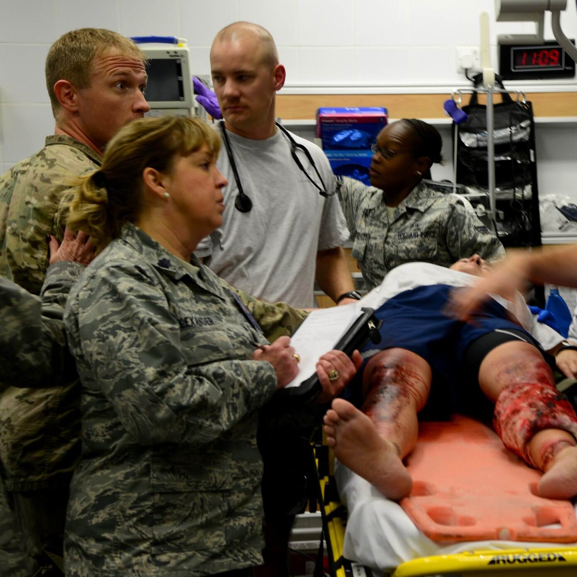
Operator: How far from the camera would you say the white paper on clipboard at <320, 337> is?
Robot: about 2.44 m
